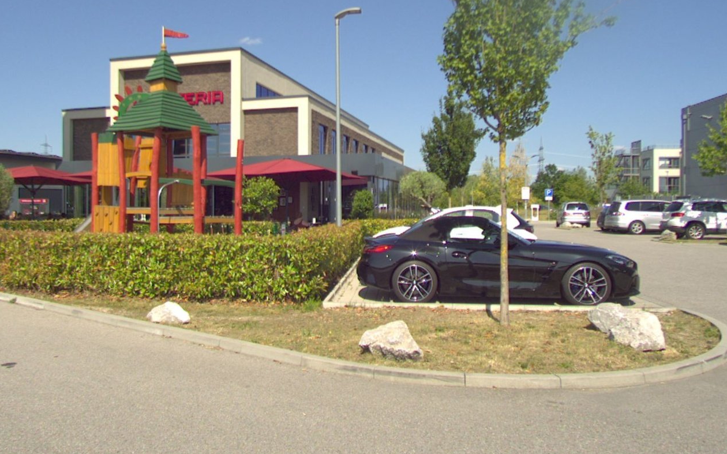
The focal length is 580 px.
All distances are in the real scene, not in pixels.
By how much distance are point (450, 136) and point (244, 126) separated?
438 inches

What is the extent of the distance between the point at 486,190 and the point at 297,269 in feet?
223

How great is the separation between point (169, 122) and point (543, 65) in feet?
27.5

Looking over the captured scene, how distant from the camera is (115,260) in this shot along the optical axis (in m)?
8.88

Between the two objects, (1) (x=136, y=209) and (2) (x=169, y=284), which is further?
(1) (x=136, y=209)

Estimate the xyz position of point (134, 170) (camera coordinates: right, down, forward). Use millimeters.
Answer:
(-5952, -1423, 14460)

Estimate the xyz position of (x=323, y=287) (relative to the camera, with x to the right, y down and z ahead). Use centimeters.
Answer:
(-65, 92, 909)

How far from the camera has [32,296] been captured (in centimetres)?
931

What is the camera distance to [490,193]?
74135 millimetres

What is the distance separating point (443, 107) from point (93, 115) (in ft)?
65.1

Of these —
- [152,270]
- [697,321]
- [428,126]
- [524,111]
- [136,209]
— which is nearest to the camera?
[524,111]

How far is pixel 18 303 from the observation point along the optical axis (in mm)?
8821

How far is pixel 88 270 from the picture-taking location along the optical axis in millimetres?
8955

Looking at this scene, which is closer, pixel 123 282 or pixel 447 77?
pixel 447 77

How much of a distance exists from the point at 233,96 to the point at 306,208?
6.81 m

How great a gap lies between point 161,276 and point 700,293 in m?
8.97

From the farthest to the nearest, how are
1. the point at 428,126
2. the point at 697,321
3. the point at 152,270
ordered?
the point at 428,126, the point at 152,270, the point at 697,321

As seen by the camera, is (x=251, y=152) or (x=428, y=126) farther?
(x=251, y=152)

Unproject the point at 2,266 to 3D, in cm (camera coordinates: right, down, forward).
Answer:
(-644, 70, 980)

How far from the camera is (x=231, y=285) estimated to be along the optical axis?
28.8ft

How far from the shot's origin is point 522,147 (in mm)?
75723

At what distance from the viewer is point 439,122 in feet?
80.1

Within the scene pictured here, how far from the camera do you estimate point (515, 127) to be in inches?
277
